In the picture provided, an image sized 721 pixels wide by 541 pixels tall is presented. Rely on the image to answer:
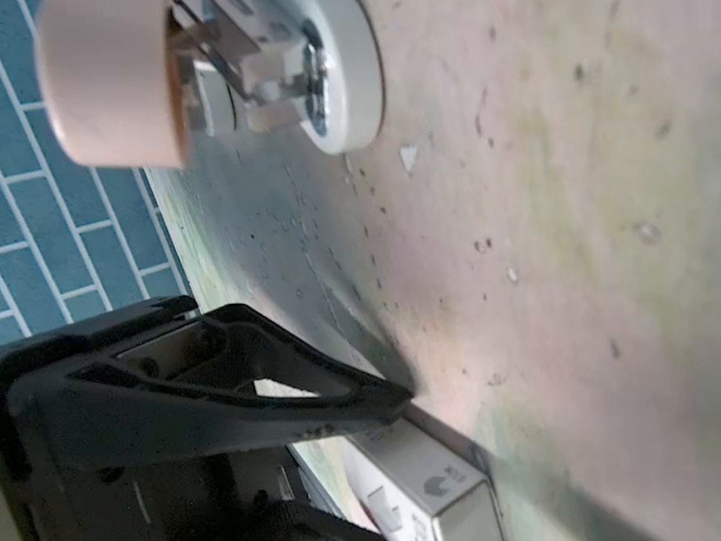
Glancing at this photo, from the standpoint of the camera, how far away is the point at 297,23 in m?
0.107

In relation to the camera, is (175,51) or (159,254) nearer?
(175,51)

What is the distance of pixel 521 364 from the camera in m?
0.086

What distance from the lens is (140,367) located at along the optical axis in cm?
14.0

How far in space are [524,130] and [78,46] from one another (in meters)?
0.065

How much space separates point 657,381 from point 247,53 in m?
0.085

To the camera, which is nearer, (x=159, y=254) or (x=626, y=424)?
(x=626, y=424)

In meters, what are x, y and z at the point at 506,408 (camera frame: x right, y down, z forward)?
(0.028, 0.025, 0.096)

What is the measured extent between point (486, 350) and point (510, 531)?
0.044 m

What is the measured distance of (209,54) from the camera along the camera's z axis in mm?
109

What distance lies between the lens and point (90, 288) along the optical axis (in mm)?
728

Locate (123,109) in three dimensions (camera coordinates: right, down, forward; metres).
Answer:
(-0.033, -0.022, 0.092)

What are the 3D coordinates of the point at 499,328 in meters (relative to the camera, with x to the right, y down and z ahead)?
(0.025, 0.010, 0.090)

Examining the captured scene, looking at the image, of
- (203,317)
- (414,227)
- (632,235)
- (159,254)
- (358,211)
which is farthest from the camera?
(159,254)

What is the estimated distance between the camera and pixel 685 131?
4.8cm

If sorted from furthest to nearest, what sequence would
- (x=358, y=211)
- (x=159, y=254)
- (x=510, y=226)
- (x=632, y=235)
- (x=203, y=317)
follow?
(x=159, y=254)
(x=203, y=317)
(x=358, y=211)
(x=510, y=226)
(x=632, y=235)

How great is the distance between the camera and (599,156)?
0.192ft

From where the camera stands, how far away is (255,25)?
10.7 centimetres

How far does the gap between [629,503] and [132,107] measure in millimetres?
93

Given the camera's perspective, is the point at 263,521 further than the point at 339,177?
Yes

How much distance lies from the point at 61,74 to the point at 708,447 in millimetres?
99

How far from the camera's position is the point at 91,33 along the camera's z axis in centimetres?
9.2

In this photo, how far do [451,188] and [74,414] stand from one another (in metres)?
0.088
